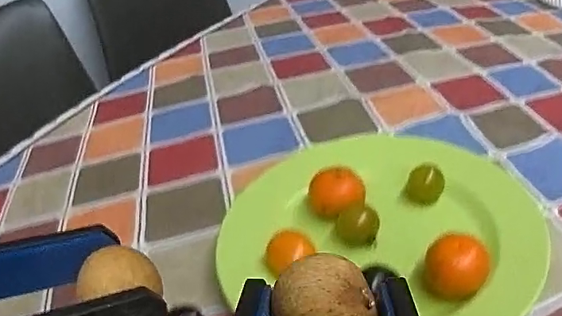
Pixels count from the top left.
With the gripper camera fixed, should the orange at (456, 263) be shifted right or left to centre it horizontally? Left.
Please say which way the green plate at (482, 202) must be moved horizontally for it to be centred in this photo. Left.
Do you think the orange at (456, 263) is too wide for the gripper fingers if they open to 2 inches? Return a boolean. False
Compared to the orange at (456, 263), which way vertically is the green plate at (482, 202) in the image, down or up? Up.
